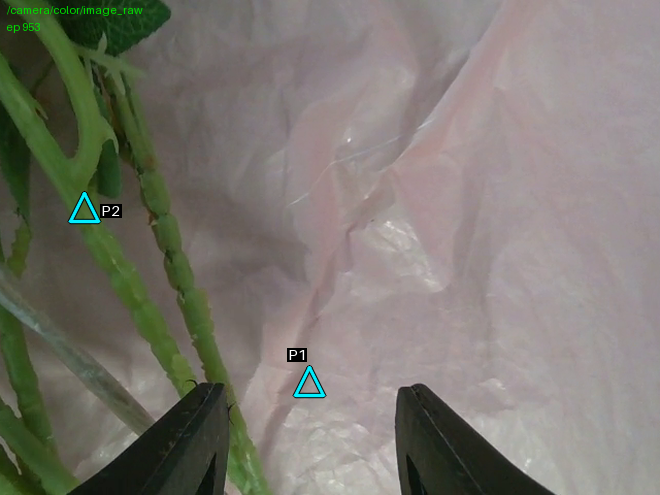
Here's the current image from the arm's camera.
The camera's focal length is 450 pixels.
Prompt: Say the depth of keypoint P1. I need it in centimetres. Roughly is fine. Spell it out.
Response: Fourteen centimetres.

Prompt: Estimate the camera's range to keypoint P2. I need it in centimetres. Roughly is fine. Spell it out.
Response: Eight centimetres.

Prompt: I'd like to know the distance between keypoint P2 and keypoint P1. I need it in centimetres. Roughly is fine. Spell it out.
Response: Eight centimetres.

